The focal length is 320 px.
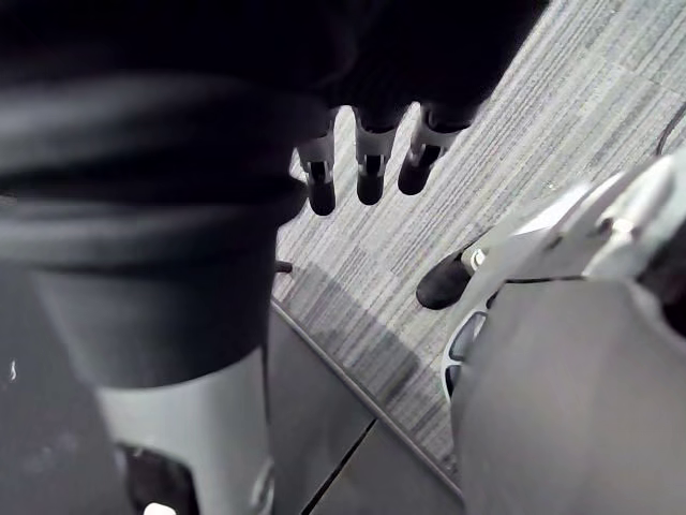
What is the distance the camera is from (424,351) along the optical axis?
607 mm

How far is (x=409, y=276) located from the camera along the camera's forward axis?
0.616 m

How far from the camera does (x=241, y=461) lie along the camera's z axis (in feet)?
0.217

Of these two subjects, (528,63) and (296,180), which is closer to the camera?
(296,180)

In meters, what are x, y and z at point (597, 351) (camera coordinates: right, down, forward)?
(0.080, 0.025, 0.099)

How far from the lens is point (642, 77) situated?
464 mm

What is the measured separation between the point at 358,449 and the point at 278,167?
32.6 cm

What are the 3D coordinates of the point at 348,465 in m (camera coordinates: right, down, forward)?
(0.012, 0.175, 0.290)

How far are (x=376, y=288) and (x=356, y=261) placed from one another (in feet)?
0.227

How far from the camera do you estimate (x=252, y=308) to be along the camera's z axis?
0.205ft

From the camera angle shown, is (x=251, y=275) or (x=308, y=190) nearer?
(x=251, y=275)

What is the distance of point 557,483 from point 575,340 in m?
0.044

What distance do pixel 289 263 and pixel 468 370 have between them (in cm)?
60.4

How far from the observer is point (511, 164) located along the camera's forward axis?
54.0cm

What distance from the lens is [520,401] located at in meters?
0.110

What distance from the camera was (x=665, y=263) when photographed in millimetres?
105

